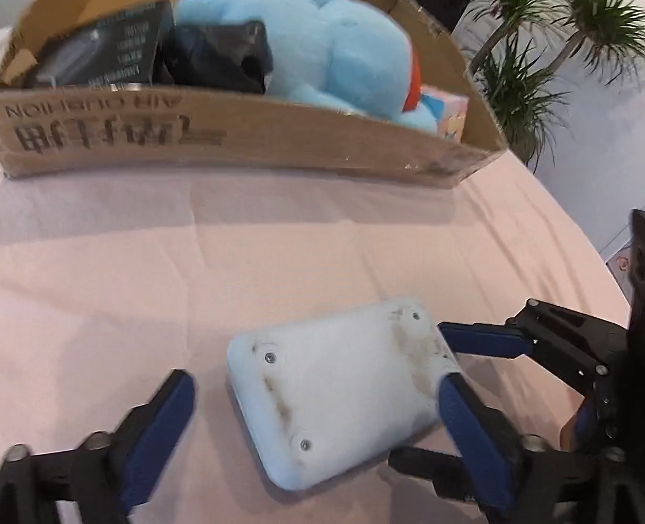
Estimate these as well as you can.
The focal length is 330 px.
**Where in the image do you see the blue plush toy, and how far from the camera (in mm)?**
(333,47), 199 millimetres

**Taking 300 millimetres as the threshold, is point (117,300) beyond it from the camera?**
no

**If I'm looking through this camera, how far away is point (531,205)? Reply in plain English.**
Around 453 millimetres.

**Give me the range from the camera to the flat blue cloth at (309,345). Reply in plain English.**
I can't spot any flat blue cloth.

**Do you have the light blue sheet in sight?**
no

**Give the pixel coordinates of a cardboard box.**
(227,142)

